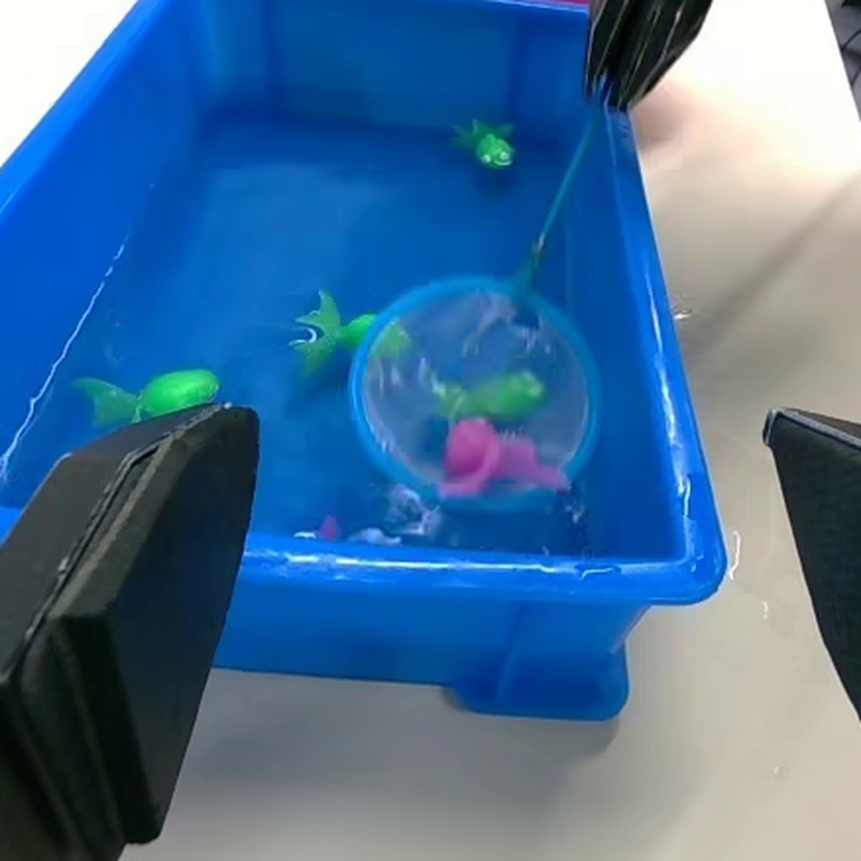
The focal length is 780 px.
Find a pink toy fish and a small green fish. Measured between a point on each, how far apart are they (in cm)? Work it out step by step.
Pink toy fish: at (482, 457), depth ≈ 23.2 cm
Small green fish: at (508, 398), depth ≈ 24.5 cm
Difference in the image plane ≈ 1.9 cm
Depth difference = 24.5 - 23.2 = 1.3 cm
Straight-line distance = √(difference in the image plane² + depth difference²) = √(1.9² + 1.3²) = 2.3 cm
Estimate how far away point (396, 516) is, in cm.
22.9
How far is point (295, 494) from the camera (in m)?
0.233
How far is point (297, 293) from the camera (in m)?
0.290
